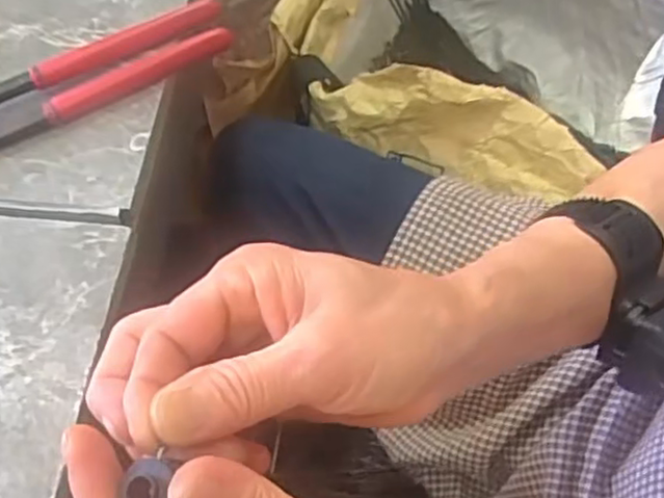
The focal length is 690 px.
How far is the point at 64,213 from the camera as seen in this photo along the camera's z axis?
0.376 metres

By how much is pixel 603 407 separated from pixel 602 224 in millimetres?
158

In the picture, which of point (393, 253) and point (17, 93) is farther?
point (393, 253)

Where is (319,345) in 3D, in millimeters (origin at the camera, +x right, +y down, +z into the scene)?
(-4, 32, 218)

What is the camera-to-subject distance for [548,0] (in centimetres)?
75.7

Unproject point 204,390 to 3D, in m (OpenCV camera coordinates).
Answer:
(-0.040, 0.046, 0.215)

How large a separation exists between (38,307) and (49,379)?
40 mm

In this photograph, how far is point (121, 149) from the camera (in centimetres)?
39.6

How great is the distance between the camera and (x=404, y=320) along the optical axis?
9.09 inches

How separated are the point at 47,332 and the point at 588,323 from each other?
0.255m

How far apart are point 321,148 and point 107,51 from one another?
17.8 centimetres

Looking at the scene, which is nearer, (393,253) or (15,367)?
(15,367)

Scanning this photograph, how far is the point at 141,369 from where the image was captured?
222mm

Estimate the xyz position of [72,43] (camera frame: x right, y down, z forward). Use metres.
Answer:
(-0.153, -0.117, 0.437)

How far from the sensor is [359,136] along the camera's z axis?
1.983 feet

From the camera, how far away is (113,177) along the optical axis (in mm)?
386

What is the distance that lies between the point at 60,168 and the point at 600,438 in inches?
13.68

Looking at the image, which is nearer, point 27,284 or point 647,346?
point 647,346

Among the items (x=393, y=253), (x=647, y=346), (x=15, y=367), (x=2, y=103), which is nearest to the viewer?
(x=647, y=346)

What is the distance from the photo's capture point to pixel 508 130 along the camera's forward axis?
0.583m

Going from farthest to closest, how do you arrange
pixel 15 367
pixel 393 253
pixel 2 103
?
pixel 393 253
pixel 2 103
pixel 15 367

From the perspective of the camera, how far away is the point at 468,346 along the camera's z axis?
0.789 feet
